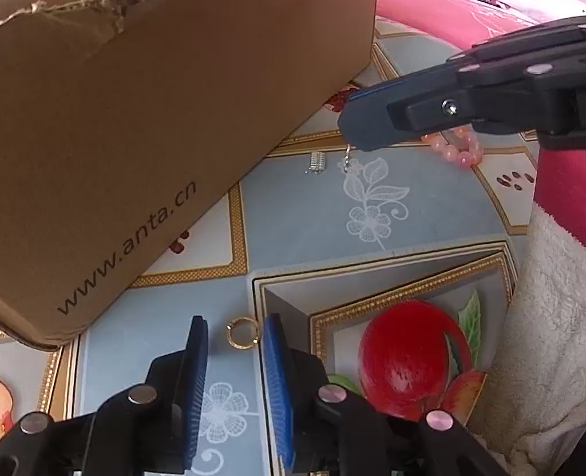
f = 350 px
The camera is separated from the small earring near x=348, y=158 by 17 cm.
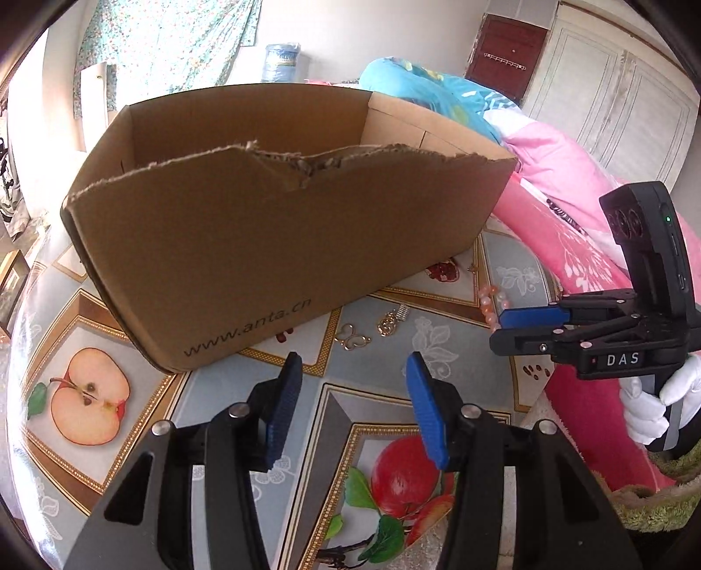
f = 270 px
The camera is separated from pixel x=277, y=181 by 7 cm.
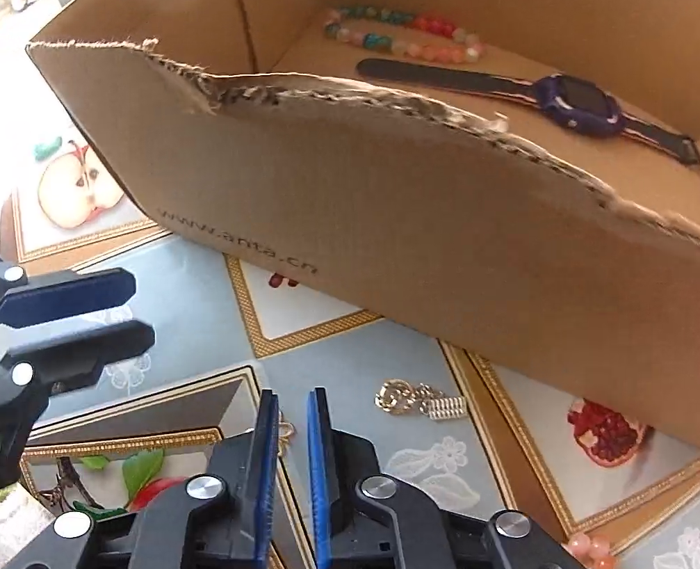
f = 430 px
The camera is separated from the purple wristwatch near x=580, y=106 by 19 cm.
